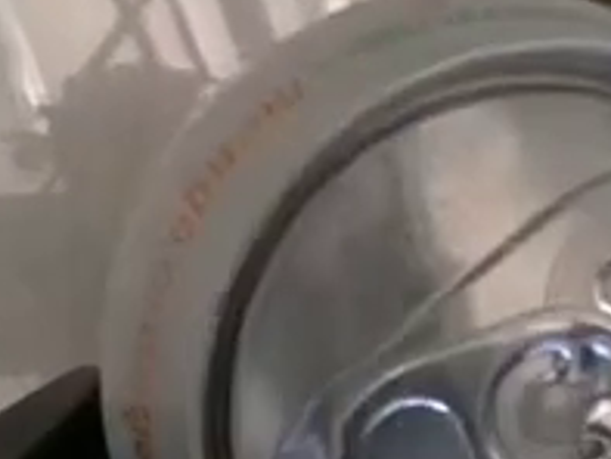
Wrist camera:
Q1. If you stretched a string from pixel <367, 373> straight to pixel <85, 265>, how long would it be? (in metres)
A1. 0.130

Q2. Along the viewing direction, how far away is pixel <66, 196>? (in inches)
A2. 7.7

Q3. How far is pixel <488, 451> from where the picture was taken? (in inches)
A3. 3.0

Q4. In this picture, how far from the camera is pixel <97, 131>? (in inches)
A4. 7.7

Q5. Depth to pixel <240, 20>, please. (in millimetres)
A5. 197

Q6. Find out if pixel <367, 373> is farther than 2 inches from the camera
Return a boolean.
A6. True

